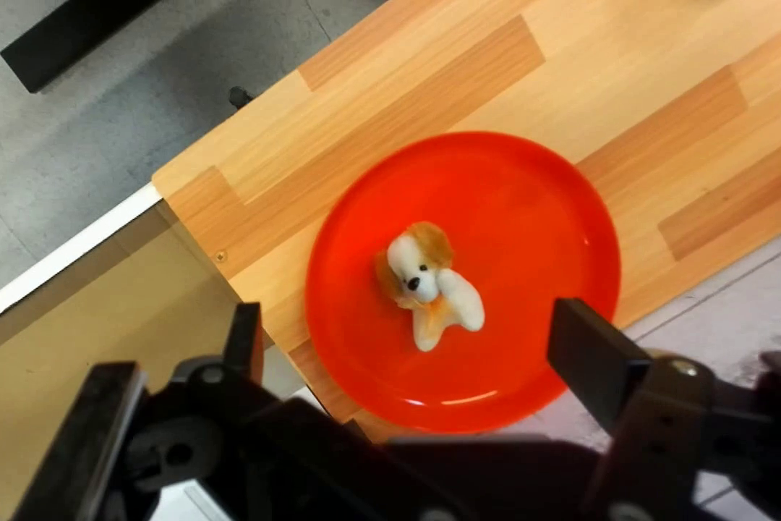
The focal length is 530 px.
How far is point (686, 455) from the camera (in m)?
0.084
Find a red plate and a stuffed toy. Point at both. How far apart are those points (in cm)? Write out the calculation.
Red plate: pixel (483, 183), depth ≈ 30.2 cm
Stuffed toy: pixel (429, 290), depth ≈ 27.0 cm
Gap in the image plane ≈ 7.0 cm
Depth gap = 30.2 − 27.0 = 3.2 cm
Distance = √(gap in the image plane² + depth gap²) = √(7.0² + 3.2²) = 7.7 cm
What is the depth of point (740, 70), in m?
0.292
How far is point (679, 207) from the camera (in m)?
0.306
